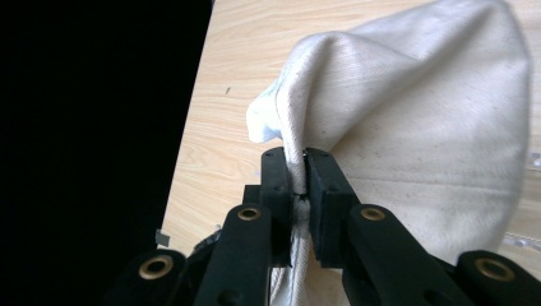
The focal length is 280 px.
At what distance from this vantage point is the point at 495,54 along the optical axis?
0.516 ft

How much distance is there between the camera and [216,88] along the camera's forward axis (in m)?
0.53

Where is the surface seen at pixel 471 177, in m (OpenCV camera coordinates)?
(0.118, 0.015, 0.162)

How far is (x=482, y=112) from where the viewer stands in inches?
6.22

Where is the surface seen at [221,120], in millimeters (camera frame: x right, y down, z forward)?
(-89, -59, 507)

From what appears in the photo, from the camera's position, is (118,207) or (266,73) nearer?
(266,73)

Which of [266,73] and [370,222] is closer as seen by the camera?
[370,222]

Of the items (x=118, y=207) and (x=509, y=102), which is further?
(x=118, y=207)

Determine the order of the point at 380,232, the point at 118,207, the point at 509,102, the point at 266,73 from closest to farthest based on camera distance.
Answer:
1. the point at 380,232
2. the point at 509,102
3. the point at 266,73
4. the point at 118,207

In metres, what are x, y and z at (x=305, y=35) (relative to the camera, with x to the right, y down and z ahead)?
(0.054, -0.178, 0.418)

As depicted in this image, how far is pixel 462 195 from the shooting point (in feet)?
0.54

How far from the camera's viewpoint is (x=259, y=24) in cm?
48.3

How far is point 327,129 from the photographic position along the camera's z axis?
0.14 meters

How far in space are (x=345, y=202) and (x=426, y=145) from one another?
117mm

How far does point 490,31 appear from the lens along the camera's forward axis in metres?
0.16

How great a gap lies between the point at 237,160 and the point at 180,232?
0.20 metres

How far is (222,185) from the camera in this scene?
0.48m

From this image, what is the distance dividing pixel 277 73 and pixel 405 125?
303mm

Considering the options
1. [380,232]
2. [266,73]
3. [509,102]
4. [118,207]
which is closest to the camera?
[380,232]

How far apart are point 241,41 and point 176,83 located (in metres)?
0.32

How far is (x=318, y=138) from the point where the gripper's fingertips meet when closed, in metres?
0.03

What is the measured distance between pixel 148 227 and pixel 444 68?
0.77 metres

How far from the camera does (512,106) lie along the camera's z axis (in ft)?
0.50

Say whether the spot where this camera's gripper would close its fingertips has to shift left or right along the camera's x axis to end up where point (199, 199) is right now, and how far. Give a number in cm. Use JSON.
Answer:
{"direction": "left", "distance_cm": 13.8}

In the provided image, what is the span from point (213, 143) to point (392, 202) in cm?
38.5

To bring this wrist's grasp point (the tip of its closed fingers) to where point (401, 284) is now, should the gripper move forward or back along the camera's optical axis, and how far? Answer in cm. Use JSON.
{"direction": "back", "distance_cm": 6.4}

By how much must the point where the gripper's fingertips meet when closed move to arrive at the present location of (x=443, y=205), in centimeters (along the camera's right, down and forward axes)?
(9.5, 2.5, 5.3)
